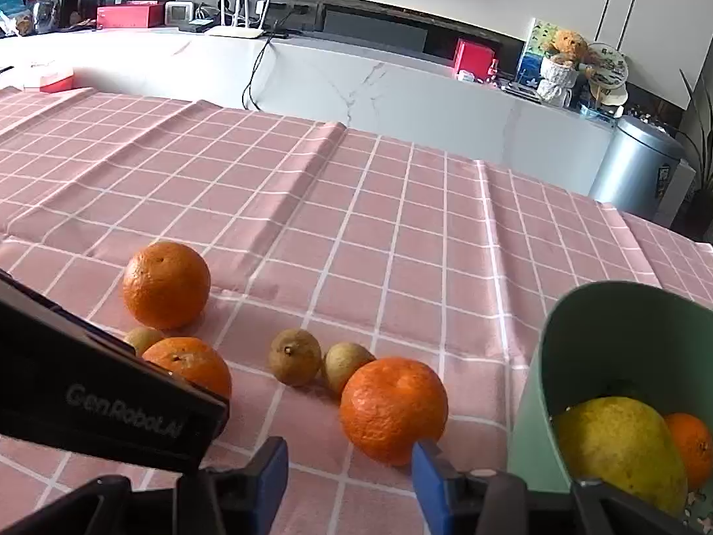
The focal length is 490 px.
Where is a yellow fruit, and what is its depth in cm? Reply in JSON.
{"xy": [343, 359], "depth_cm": 22.1}
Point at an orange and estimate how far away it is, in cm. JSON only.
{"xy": [393, 400], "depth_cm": 18.9}
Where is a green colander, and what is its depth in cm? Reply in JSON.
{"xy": [700, 359], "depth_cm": 21.9}
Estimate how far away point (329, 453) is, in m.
0.208
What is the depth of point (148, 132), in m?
0.440
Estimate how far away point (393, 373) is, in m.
0.199
